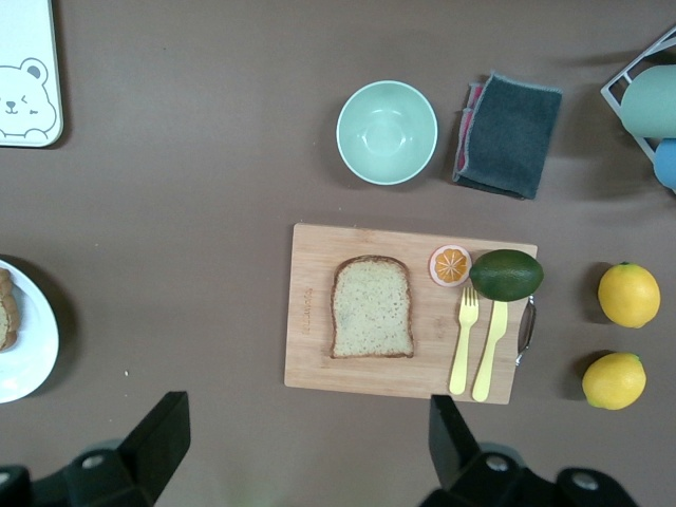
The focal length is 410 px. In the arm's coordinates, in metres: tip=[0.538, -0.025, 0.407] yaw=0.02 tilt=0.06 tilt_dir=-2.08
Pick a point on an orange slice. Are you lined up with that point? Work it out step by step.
Orange slice: at (449, 261)
Spot straight below the gripper: (338, 250)
Error right in the picture ≈ 0.150 m
Error up in the picture ≈ -0.017 m
Picture right, in the arm's axes = (cos(yaw), sin(yaw)) = (cos(0.02), sin(0.02)) = (1.000, 0.020)
Picture up, in the arm's axes = (-sin(yaw), cos(yaw)) = (-0.020, 1.000)
Move = error right × picture right + error up × picture up = 0.150 × (1.000, 0.020) + (-0.017) × (-0.020, 1.000) = (0.150, -0.014) m
Goal = tip + move = (0.538, -0.025) + (0.150, -0.014) = (0.688, -0.039) m
Length of the move = √(0.150² + (-0.014)²) = 0.151 m
Lined up (within 0.02 m)? 0.151 ≥ 0.02, so no
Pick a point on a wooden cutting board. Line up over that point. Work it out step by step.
Wooden cutting board: at (322, 247)
Spot straight below the gripper: (338, 250)
Error right in the picture ≈ -0.021 m
Error up in the picture ≈ 0.003 m
Picture right, in the arm's axes = (cos(yaw), sin(yaw)) = (cos(0.02), sin(0.02)) = (1.000, 0.020)
Picture up, in the arm's axes = (-sin(yaw), cos(yaw)) = (-0.020, 1.000)
Move = error right × picture right + error up × picture up = -0.021 × (1.000, 0.020) + 0.003 × (-0.020, 1.000) = (-0.021, 0.003) m
Goal = tip + move = (0.538, -0.025) + (-0.021, 0.003) = (0.517, -0.022) m
Length of the move = √((-0.021)² + 0.003²) = 0.021 m
Lined up before the move (within 0.02 m)? 0.021 ≥ 0.02, so no
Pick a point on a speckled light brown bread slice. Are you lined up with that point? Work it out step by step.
Speckled light brown bread slice: at (372, 287)
Spot straight below the gripper: (338, 250)
Error right in the picture ≈ 0.045 m
Error up in the picture ≈ -0.048 m
Picture right, in the arm's axes = (cos(yaw), sin(yaw)) = (cos(0.02), sin(0.02)) = (1.000, 0.020)
Picture up, in the arm's axes = (-sin(yaw), cos(yaw)) = (-0.020, 1.000)
Move = error right × picture right + error up × picture up = 0.045 × (1.000, 0.020) + (-0.048) × (-0.020, 1.000) = (0.046, -0.047) m
Goal = tip + move = (0.538, -0.025) + (0.046, -0.047) = (0.584, -0.072) m
Length of the move = √(0.046² + (-0.047)²) = 0.066 m
Lined up (within 0.02 m)? 0.066 ≥ 0.02, so no
